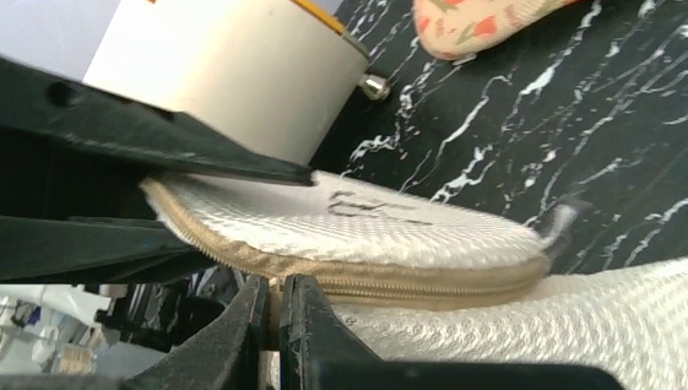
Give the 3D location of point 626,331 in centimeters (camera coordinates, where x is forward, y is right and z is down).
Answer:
(21.5, 11.1, 5.4)

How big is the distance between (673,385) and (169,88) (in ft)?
1.283

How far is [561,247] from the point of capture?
0.346 metres

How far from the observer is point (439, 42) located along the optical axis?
1.585 ft

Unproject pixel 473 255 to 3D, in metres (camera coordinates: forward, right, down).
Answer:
(0.189, 0.045, 0.022)

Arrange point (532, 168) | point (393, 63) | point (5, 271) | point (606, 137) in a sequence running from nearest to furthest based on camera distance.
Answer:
point (5, 271) → point (606, 137) → point (532, 168) → point (393, 63)

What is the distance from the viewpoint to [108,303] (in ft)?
1.623

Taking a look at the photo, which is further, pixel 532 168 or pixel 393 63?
pixel 393 63

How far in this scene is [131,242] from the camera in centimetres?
16.0

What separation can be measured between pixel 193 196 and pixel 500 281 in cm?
11.3

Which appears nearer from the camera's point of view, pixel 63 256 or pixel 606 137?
pixel 63 256

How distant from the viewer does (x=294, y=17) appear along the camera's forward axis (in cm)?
44.3

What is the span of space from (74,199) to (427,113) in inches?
14.63

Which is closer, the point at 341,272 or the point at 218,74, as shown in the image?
the point at 341,272

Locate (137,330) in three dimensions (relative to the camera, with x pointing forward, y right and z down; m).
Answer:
(0.493, -0.199, 0.131)

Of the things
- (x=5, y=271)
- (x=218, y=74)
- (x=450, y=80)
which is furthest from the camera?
(x=450, y=80)

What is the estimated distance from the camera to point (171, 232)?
16.3 centimetres

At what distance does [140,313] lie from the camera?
504 mm

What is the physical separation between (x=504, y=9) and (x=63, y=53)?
54.3 centimetres

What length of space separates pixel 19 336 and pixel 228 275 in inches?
24.42

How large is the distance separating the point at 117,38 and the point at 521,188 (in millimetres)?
356

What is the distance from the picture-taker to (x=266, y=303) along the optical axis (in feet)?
0.424

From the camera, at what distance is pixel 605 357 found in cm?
20.1
